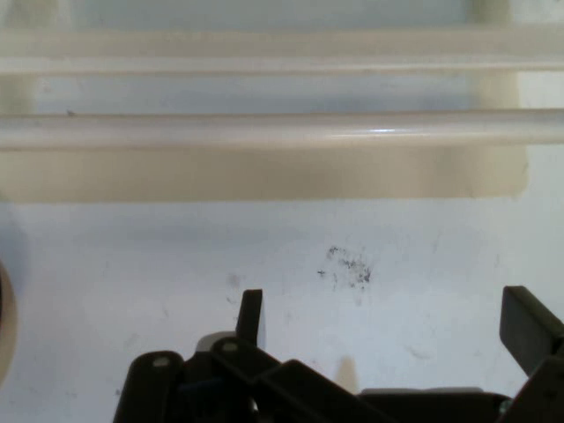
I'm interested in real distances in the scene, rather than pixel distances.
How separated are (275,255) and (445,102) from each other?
0.576 ft

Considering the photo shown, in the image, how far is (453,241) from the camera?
1.220ft

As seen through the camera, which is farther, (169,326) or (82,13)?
(82,13)

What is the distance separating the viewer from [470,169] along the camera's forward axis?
0.389 meters

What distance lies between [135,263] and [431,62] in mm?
230

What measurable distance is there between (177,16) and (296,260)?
8.75 inches

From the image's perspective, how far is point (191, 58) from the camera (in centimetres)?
27.0

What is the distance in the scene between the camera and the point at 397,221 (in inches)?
14.81

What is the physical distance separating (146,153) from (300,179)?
0.114 m

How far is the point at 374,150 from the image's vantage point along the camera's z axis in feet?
1.291

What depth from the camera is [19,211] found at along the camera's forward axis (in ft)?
1.240

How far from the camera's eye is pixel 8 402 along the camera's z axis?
33.8 cm

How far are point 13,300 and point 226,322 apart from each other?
14.3 centimetres

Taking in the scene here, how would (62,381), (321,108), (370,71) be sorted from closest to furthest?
1. (370,71)
2. (62,381)
3. (321,108)

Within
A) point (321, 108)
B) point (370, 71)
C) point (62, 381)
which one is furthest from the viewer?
point (321, 108)

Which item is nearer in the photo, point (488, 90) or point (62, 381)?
point (62, 381)

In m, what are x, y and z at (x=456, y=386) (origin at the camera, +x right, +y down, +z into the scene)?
(0.111, 0.112, 0.342)

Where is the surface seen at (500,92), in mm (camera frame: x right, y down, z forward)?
(166, -91, 410)

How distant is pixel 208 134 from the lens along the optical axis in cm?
29.5

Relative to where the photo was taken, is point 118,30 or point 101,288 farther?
point 118,30

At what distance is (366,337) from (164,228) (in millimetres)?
157

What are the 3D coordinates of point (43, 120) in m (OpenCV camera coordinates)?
(-0.132, -0.050, 0.296)

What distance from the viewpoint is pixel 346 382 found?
0.343m
